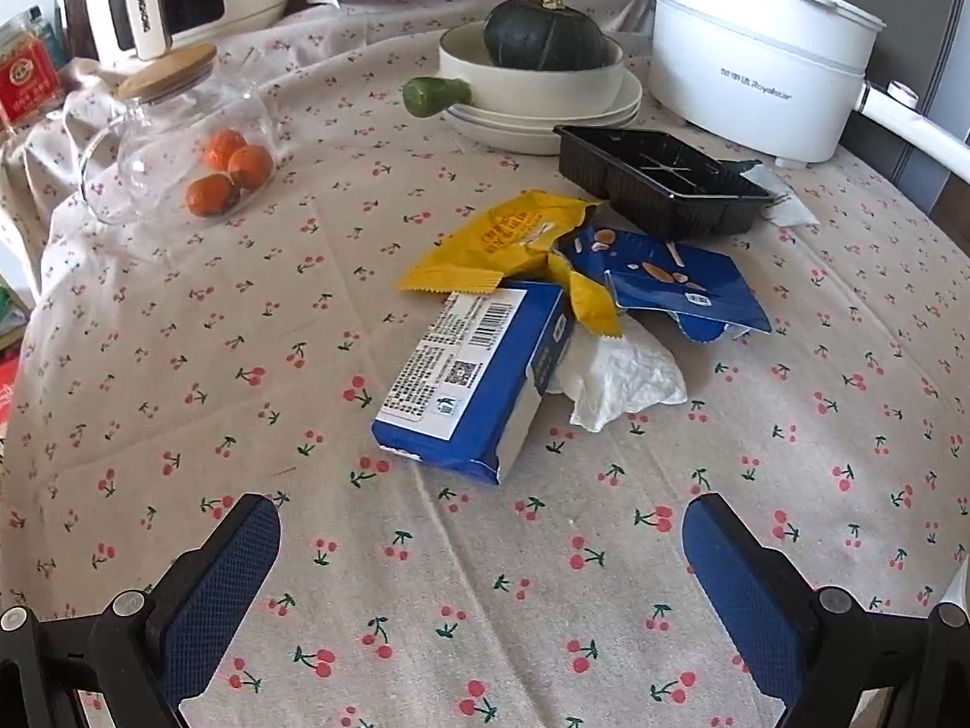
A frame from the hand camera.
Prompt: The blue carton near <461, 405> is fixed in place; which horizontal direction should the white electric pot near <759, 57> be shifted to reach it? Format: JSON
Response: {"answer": "left"}

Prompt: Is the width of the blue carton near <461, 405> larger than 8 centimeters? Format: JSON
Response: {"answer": false}

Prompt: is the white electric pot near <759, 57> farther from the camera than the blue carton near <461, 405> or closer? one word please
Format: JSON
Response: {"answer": "farther"}

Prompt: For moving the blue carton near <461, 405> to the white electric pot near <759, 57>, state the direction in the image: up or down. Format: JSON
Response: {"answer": "up"}

